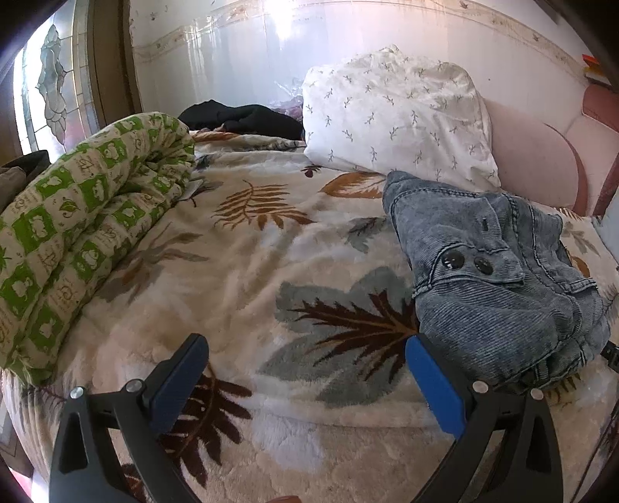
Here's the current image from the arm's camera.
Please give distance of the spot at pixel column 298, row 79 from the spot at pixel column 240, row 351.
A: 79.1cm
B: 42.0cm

A

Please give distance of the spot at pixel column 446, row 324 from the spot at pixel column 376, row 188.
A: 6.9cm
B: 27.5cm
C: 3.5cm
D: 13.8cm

B

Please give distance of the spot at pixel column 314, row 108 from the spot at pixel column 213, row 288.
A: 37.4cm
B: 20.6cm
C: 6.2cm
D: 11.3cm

A

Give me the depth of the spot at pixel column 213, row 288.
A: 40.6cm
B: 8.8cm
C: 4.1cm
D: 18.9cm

D

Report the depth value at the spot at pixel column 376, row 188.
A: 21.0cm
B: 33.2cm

B

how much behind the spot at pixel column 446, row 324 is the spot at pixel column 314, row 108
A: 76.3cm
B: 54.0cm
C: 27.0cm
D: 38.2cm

C

